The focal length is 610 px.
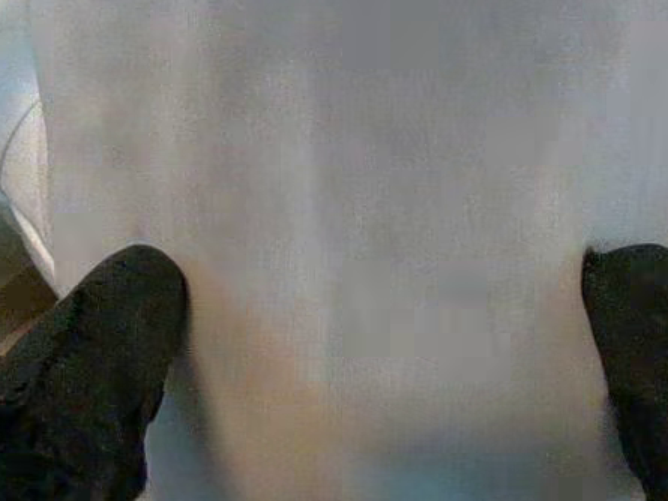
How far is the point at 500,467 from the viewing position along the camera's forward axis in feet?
0.298

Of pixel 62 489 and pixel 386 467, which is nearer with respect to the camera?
pixel 62 489

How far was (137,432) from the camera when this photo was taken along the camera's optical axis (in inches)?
2.95

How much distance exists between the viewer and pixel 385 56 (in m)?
0.091

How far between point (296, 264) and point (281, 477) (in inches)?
1.33

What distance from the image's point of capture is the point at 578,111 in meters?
0.090

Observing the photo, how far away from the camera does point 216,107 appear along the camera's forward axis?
0.332ft

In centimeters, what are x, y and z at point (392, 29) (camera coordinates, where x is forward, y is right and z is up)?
(9.0, 0.9, 3.3)

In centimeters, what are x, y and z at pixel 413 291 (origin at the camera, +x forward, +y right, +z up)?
(9.5, 1.2, -0.6)

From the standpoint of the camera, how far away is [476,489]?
0.300 ft

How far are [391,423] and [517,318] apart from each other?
0.082 feet

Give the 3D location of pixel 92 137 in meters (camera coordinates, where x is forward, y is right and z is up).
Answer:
(0.116, -0.046, 0.022)

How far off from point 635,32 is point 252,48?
0.059m

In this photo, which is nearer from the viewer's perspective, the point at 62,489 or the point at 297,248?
the point at 62,489

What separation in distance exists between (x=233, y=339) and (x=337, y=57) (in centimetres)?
4.8

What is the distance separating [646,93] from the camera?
0.091 meters

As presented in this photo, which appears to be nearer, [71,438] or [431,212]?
[71,438]

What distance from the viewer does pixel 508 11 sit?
8.7 cm

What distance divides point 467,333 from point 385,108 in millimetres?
37

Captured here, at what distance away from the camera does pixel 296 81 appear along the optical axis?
9.5 centimetres
